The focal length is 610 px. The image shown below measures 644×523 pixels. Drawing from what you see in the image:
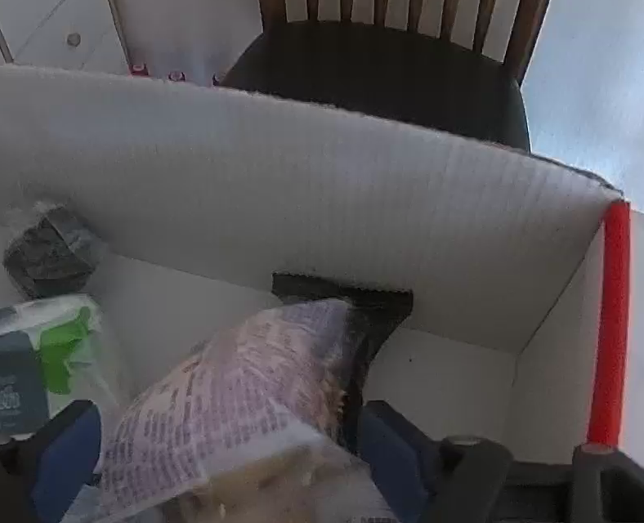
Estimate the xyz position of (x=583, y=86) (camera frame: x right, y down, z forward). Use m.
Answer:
(0.461, -0.300, 0.957)

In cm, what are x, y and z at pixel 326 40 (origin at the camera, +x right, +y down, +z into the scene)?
(1.2, -32.3, 85.2)

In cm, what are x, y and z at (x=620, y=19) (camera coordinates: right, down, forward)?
(49.4, -38.7, 84.6)

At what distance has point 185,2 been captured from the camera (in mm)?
818

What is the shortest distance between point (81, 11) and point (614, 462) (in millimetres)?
909

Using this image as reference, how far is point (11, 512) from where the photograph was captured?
0.07m

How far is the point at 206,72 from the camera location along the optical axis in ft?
3.00

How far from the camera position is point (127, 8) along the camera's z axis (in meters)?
0.82

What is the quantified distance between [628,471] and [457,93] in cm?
78.8

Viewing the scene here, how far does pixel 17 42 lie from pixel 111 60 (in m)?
0.16

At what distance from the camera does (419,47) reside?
86.4cm

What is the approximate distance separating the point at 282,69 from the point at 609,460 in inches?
31.89

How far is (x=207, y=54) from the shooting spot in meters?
0.89

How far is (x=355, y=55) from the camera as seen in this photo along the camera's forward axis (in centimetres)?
84.3

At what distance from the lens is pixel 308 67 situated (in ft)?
2.73

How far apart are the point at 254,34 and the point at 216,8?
7.0cm

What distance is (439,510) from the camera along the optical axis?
74 mm
